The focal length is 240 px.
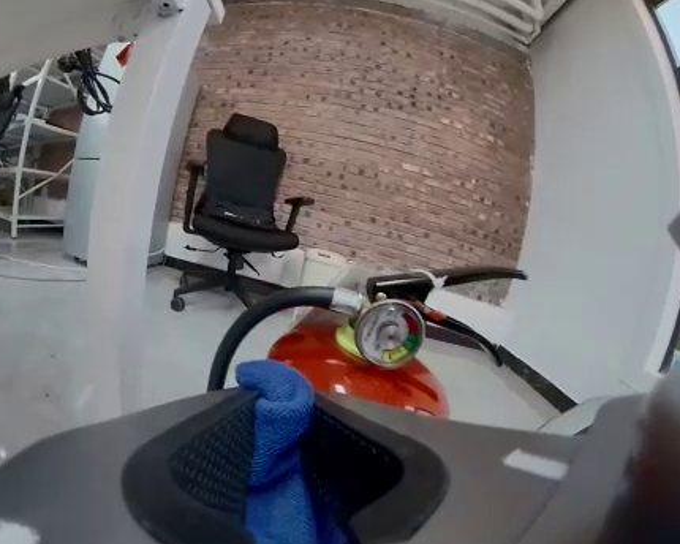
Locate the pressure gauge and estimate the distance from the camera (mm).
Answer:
[388,331], 129 mm

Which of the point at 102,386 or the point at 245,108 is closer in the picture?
the point at 102,386

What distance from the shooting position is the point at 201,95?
1.388 meters

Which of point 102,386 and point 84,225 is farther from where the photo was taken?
point 84,225

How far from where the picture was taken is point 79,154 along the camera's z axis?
0.807m

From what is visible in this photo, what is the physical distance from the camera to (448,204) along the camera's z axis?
1652mm

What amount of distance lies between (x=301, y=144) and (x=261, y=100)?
1.530ft

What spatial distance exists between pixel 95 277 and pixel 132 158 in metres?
0.133

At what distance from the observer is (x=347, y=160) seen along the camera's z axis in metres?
1.559

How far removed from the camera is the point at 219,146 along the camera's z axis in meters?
1.192

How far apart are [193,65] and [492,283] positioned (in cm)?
290.3

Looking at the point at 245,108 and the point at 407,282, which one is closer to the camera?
the point at 407,282

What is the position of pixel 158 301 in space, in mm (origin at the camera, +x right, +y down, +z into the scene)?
(-864, 147, 934)

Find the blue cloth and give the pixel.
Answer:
[285,505]

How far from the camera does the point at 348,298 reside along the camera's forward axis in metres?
0.147

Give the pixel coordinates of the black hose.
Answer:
(256, 317)

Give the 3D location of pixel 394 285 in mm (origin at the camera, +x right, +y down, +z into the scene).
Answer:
(32, 8, 143)

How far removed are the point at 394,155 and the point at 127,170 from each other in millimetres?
1679

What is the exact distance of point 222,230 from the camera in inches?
35.09

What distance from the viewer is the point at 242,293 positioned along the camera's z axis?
43.54 inches
